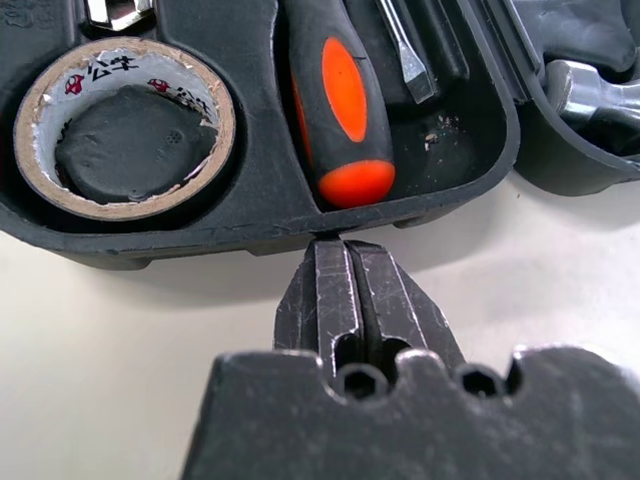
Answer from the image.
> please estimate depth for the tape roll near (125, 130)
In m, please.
0.118 m or so.
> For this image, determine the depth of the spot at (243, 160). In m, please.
Close to 0.112 m.
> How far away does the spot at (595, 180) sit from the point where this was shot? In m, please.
I'd estimate 0.135 m.
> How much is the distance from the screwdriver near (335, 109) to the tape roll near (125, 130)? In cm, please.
Just about 6.3 cm.
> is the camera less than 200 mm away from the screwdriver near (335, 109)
yep
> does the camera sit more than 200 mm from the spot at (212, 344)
nope
